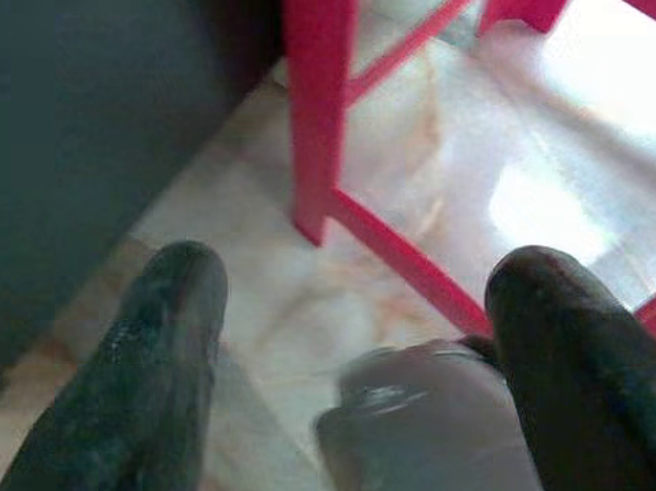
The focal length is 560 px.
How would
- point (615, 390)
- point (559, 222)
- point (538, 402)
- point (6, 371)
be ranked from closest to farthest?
point (615, 390) → point (538, 402) → point (6, 371) → point (559, 222)

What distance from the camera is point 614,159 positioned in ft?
1.964

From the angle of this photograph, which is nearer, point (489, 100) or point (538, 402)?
point (538, 402)

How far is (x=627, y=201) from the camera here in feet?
1.914

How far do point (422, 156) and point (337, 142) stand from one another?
254 mm

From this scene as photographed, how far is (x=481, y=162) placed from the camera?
0.621 meters

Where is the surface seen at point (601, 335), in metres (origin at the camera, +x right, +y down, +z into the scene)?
(0.034, 0.011, 0.069)

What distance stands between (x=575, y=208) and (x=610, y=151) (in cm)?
7.3

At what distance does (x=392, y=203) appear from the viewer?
2.004 ft

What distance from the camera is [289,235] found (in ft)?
1.952

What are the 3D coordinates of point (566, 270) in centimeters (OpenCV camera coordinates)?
(3.7, 0.4, 8.6)

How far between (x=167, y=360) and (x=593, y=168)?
2.049 feet

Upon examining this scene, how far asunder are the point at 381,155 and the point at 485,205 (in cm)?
12.7

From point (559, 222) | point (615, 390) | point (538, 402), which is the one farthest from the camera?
point (559, 222)

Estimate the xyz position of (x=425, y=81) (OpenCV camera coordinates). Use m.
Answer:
(0.113, -0.193, 0.654)

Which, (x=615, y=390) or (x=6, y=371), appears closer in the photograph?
(x=615, y=390)

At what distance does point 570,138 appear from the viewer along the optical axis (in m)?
0.621

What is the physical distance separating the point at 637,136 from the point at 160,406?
25.66 inches

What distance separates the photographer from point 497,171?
61.7 centimetres

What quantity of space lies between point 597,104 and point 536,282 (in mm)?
612

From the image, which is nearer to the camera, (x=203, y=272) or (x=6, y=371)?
(x=203, y=272)

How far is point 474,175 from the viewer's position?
61.6cm

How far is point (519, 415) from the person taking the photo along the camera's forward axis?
3.71 inches
